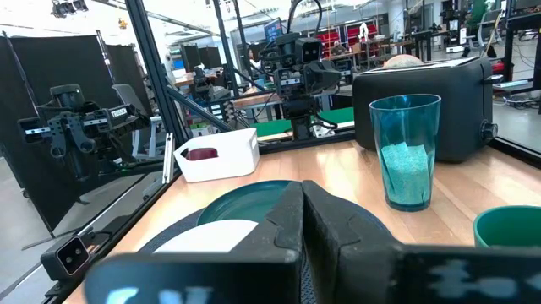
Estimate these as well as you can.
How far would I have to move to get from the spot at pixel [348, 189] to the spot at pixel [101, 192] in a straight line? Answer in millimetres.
That's roughly 3783mm.
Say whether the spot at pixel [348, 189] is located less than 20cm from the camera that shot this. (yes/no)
No
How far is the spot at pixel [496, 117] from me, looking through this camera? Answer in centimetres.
Maybe 298.8cm.
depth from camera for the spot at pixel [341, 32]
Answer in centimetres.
Roughly 483.7cm from the viewpoint.
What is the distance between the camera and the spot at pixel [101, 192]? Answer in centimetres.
That's 347.6cm.
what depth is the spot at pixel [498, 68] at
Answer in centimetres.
Looks like 379.8cm.
